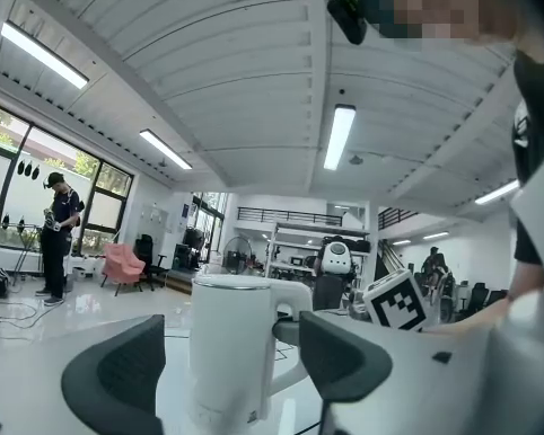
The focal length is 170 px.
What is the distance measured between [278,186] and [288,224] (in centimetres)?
99.2

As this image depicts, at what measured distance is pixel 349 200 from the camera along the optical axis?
3.80 meters

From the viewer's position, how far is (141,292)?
2.35 meters

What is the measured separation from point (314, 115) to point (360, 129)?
2.375 ft

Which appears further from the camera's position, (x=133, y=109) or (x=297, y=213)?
(x=297, y=213)

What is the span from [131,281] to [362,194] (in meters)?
5.03

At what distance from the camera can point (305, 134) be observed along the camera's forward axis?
2371 mm

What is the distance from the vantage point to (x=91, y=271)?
6.727ft

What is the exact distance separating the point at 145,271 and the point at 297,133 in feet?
12.44

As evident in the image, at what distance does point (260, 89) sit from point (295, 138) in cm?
93.7

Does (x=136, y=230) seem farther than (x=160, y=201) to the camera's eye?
No

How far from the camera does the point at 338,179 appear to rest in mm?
3540

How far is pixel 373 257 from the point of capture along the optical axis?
342.4cm

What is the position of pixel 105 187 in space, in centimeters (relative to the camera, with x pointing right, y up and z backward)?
(-355.4, 77.6, -262.9)

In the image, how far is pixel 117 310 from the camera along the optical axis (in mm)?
1475

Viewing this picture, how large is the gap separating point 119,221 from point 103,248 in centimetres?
75.2

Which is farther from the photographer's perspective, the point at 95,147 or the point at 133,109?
the point at 95,147

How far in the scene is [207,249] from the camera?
4982 mm

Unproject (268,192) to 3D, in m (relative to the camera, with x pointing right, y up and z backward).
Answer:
(-0.086, 0.600, -4.026)

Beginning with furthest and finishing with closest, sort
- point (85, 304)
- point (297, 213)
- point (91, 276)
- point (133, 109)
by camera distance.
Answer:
point (297, 213), point (91, 276), point (133, 109), point (85, 304)

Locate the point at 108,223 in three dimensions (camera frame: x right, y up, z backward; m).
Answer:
(-3.639, -0.048, -2.768)

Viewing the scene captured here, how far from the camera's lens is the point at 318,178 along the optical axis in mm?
3622

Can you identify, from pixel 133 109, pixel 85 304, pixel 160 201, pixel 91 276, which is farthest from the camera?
pixel 160 201
